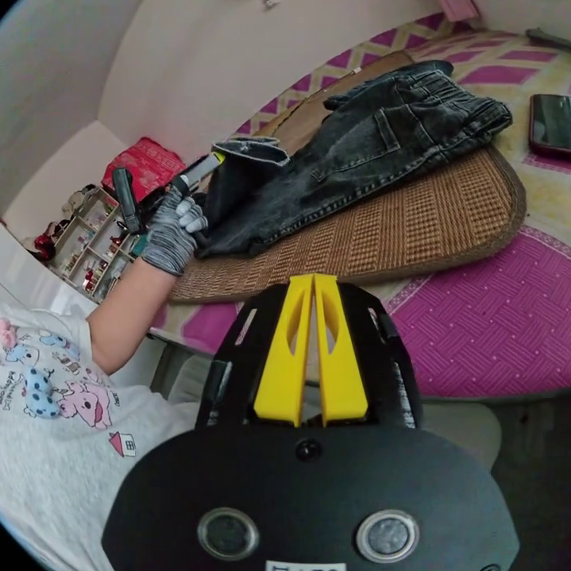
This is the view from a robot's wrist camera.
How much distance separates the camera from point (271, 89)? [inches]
It's roughly 73.4 inches from the lens.
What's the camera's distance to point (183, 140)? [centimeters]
276.2 centimeters or so.
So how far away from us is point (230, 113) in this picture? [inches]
Roughly 88.9 inches from the viewpoint.
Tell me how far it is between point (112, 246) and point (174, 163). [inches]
Around 61.2 inches.
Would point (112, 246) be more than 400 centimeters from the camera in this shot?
No
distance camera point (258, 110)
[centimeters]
Point (258, 110) sits about 213.9 centimeters away.
